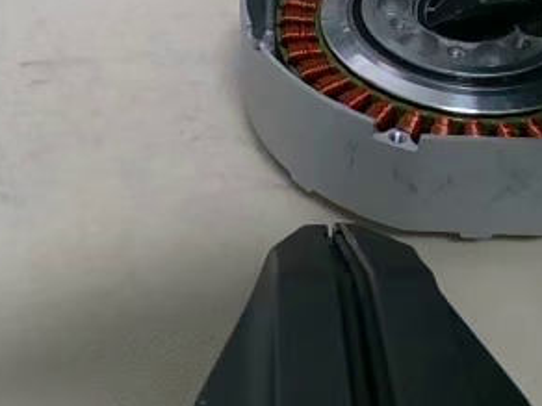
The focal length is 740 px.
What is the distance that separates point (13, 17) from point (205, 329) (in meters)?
0.11

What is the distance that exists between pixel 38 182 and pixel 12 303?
30 millimetres

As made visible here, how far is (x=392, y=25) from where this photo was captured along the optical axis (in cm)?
14.9

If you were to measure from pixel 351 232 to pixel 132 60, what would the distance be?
9.8cm

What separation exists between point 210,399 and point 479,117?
3.23 inches

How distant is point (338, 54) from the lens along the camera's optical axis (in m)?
0.14

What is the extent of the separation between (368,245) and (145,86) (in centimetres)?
9.6

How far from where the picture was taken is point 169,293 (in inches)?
5.23

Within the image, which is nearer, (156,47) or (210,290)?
(210,290)

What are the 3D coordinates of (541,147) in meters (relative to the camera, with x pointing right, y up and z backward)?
(0.044, 0.009, -0.119)

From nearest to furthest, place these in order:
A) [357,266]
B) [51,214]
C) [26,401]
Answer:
[357,266]
[26,401]
[51,214]

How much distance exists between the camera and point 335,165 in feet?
0.44

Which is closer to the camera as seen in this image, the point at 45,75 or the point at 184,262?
the point at 184,262

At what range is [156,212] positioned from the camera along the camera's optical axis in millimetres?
146

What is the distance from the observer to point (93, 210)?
0.15 meters

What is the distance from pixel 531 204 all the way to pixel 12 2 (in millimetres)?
143

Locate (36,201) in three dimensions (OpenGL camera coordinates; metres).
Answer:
(-0.047, 0.000, -0.147)

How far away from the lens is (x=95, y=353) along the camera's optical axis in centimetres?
12.5

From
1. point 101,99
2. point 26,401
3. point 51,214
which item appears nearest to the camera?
point 26,401

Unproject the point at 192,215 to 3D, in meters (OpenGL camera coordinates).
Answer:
(-0.016, -0.003, -0.145)

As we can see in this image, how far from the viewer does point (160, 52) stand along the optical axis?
18.0cm

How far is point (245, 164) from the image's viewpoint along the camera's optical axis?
6.10 inches

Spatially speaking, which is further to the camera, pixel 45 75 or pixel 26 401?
pixel 45 75
